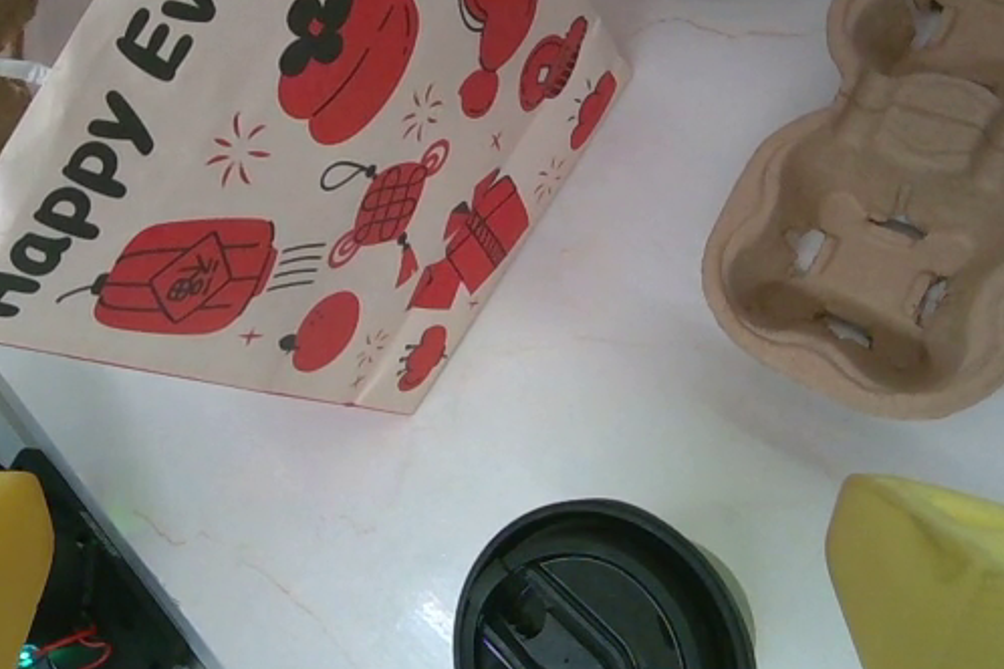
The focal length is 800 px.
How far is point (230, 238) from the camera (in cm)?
24.4
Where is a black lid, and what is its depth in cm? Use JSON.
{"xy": [595, 613], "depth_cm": 22.2}
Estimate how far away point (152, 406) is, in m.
0.500
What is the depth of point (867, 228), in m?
0.319
